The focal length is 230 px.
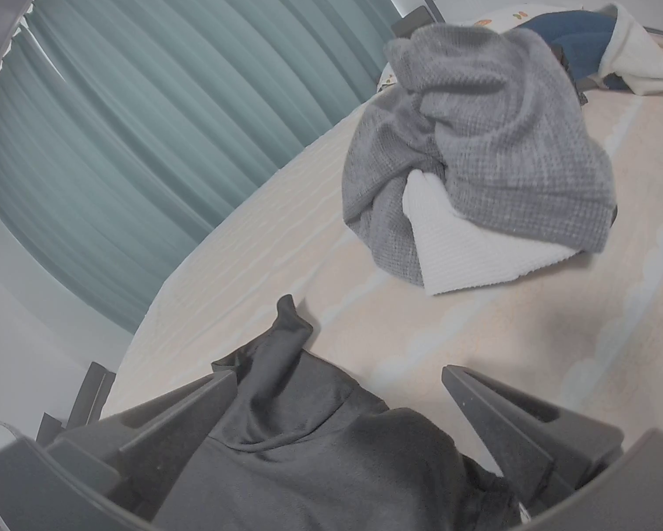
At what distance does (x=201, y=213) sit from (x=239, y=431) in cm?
145.0

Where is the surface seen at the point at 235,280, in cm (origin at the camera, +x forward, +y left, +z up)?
(40.6, 18.0, -2.8)

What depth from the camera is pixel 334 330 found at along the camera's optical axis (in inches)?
7.26

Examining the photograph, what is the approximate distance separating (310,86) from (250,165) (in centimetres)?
55.2

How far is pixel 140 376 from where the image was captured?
1.501 feet

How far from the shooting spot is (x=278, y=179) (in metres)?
0.827

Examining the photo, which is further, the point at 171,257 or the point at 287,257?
the point at 171,257

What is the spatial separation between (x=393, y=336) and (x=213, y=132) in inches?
54.24

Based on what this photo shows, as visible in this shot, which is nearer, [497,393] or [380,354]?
[497,393]

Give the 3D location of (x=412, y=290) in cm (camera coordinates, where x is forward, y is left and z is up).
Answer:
(16.3, -6.0, -1.8)

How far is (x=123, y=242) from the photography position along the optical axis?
1.293 meters

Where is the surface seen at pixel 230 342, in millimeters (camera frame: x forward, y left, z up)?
(276, 133, -101)

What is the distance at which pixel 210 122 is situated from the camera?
3.331ft

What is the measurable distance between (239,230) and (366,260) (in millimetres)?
550

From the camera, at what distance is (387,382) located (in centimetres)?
13.1

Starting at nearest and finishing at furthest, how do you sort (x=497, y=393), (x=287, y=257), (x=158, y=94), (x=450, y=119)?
1. (x=497, y=393)
2. (x=450, y=119)
3. (x=287, y=257)
4. (x=158, y=94)

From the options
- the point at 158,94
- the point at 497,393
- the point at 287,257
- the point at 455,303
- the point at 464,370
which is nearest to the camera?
the point at 497,393

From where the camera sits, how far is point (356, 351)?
159 mm

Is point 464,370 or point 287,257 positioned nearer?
point 464,370

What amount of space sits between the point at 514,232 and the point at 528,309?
4.8cm

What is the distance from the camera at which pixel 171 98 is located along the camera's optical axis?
884mm

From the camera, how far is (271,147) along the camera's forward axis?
1.164 metres

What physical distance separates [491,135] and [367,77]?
1391mm
